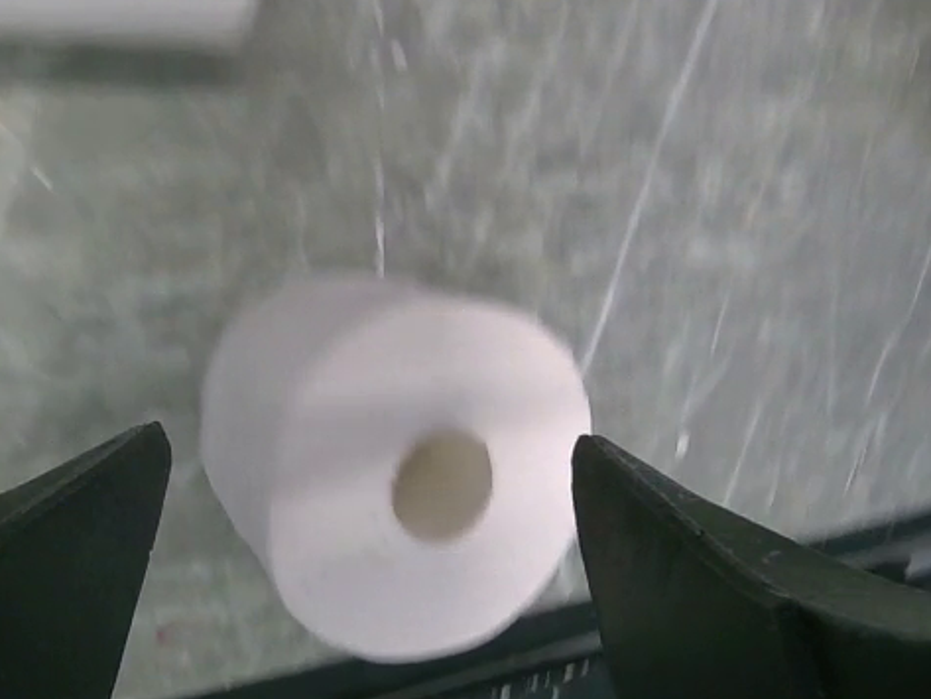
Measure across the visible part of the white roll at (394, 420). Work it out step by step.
Actual span ≈ 10.9 cm
Opposite edges: (361, 656), (414, 285)
Apparent span = √((414 − 361)² + (656 − 285)²) = 375 px
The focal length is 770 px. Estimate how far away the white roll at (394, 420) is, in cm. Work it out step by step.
Depth = focal length × actual span ÷ apparent span = 770 × 10.9 ÷ 375 = 22.4 cm
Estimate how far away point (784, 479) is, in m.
0.448
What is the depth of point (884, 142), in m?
0.442
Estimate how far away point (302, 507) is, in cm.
21.1
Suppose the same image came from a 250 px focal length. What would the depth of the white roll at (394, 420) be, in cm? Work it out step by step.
Depth = focal length × actual span ÷ apparent span = 250 × 10.9 ÷ 375 = 7.3 cm
